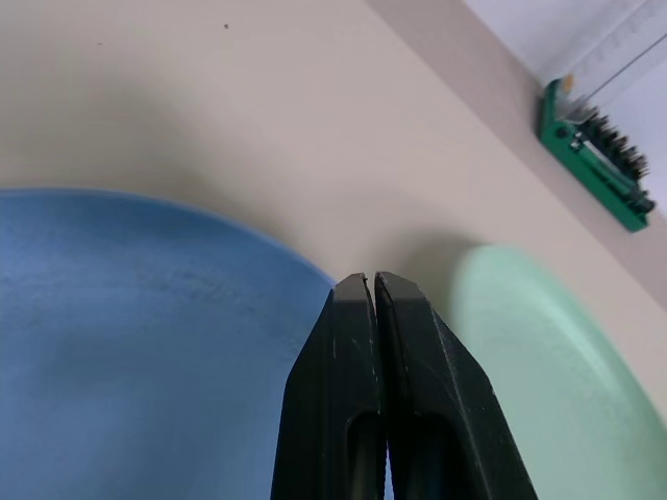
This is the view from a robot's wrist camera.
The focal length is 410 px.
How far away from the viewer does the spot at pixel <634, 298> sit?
The spot at pixel <634, 298> sits about 13.2 in away.
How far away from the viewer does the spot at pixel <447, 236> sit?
The spot at pixel <447, 236> sits about 8.5 in away.
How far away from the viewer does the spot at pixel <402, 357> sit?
The spot at pixel <402, 357> sits about 2.6 in away.
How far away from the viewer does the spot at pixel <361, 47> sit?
The spot at pixel <361, 47> sits about 10.3 in away.
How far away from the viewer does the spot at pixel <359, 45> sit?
The spot at pixel <359, 45> sits about 10.4 in away.
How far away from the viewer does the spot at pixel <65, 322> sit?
The spot at pixel <65, 322> sits about 4.2 in away.
